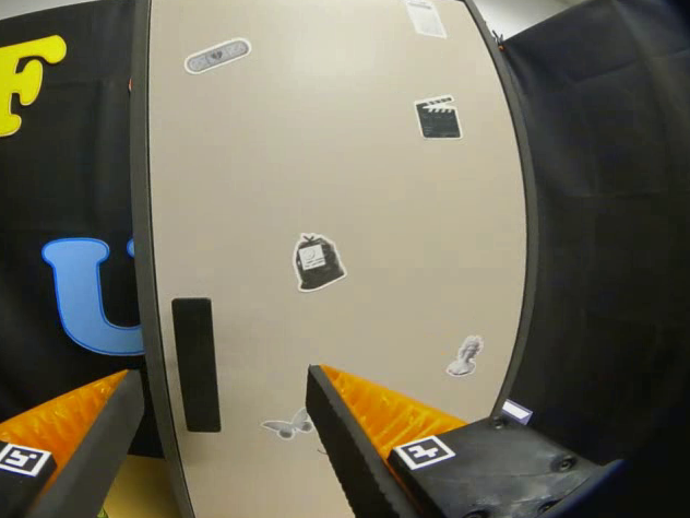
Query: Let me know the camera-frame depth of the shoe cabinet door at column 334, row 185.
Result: Looks like 276 mm.
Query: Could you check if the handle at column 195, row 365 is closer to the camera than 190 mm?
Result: no
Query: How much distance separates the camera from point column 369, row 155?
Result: Estimated at 281 mm.
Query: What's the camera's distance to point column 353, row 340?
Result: It's 295 mm away.
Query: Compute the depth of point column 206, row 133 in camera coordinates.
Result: Approximately 248 mm.
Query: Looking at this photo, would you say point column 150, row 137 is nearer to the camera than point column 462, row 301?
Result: yes
